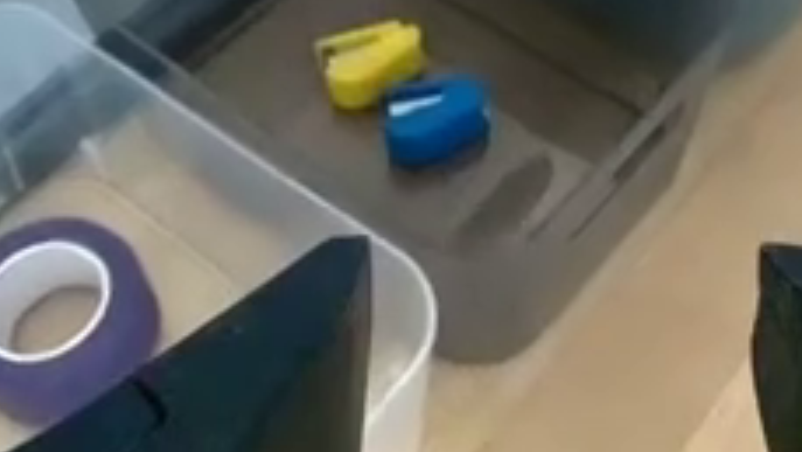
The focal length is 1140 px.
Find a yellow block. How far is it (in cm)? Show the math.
Pixel: (365, 64)
Endpoints: (322, 79), (427, 51)
Span in pixels = sqrt((427 - 322)^2 + (79 - 51)^2) = 109 px
Real span: about 4.1 cm
Distance from the camera = focal length * real span / span in pixels = 1140 * 4.1 / 109 = 42.9 cm
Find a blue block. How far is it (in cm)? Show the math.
Pixel: (439, 124)
Endpoints: (383, 122), (492, 122)
Span in pixels = 492 - 383 = 109 px
Real span: about 4.0 cm
Distance from the camera = focal length * real span / span in pixels = 1140 * 4.0 / 109 = 41.8 cm
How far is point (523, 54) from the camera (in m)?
0.45
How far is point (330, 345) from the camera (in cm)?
8.5
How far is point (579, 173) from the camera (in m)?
0.41
